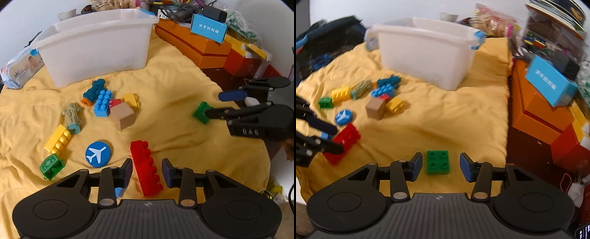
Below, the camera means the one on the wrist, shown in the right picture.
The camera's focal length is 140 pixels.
Guess how far the surface at (515, 73) is from the lens. Use cm.
41.3 centimetres
Which is further into the scene, the surface at (532, 169) or the green four-stud brick at pixel (437, 162)?
The surface at (532, 169)
What's the distance from my viewpoint to the surface at (479, 24)? Use cm.
48.7 centimetres
The surface at (416, 13) or the surface at (414, 219), which one's closer?
The surface at (414, 219)
how far away is the surface at (373, 110) from the camera in this shot
Use cm.
22.1 centimetres
what is distance of the surface at (421, 90) to the camera
Use cm.
30.4 centimetres
